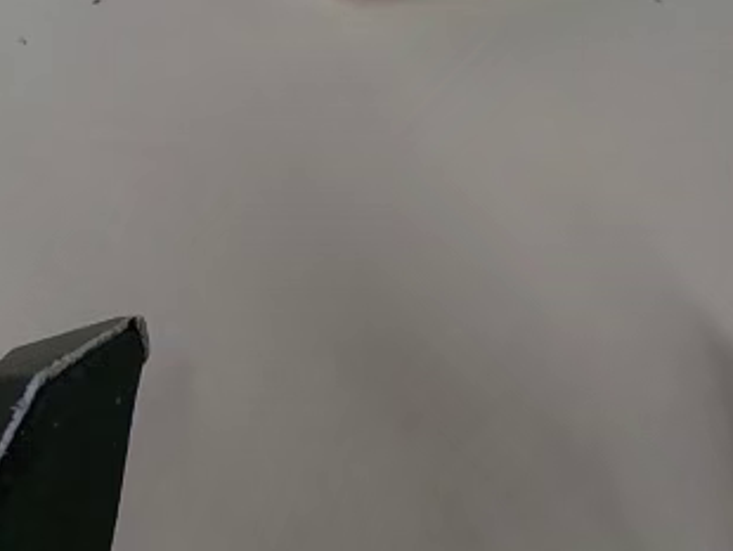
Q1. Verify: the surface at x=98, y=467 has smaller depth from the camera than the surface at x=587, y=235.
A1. yep

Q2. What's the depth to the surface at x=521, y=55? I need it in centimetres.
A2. about 14.3 centimetres

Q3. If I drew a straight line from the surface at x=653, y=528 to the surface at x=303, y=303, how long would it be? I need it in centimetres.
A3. about 5.3 centimetres

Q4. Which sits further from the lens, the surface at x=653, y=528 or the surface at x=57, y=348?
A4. the surface at x=653, y=528

